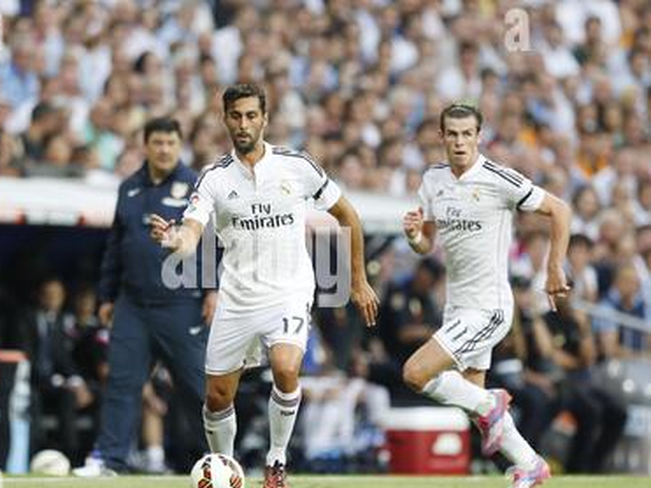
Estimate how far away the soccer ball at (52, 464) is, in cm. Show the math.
Opposite edges: (30, 462), (70, 466)
Actual size ≈ 34.3 cm
Size in pixels = √((70 - 30)² + (466 - 462)²) = 40 px
Focal length ≈ 2180 px
Distance = focal length × actual size / size in pixels = 2180 × 34.3 / 40 = 1869.3 cm
